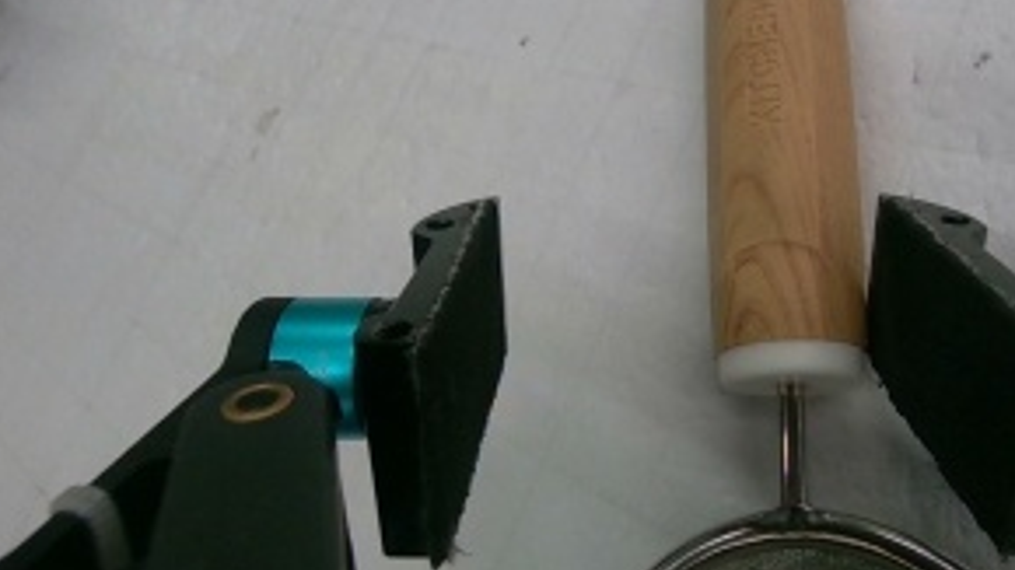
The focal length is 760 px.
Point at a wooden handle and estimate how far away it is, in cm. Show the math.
Position in the image: (778, 71)
Endpoints: (708, 101), (852, 101)
Apparent size = 852 - 708 = 144 px
Physical size ≈ 2.2 cm
Distance from the camera = focal length · physical size / apparent size = 760 · 2.2 / 144 = 11.6 cm
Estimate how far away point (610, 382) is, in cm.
13.0
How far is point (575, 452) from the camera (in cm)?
12.8
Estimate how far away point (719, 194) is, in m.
0.12
